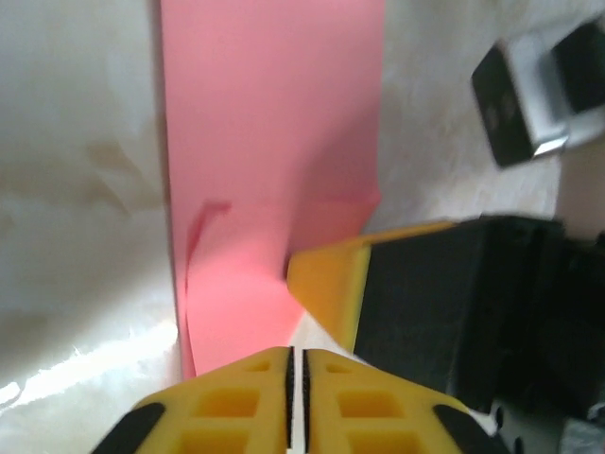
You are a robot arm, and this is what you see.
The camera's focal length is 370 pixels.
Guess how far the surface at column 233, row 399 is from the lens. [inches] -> Approximately 2.9 in.
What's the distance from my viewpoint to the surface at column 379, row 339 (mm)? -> Estimated at 115 mm.
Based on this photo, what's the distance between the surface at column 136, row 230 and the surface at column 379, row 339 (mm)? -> roughly 80 mm
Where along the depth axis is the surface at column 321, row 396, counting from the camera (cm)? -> 6.7 cm from the camera.
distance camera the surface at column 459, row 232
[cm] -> 10.6 cm, roughly.
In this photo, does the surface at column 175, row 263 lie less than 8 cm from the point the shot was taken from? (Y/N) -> N
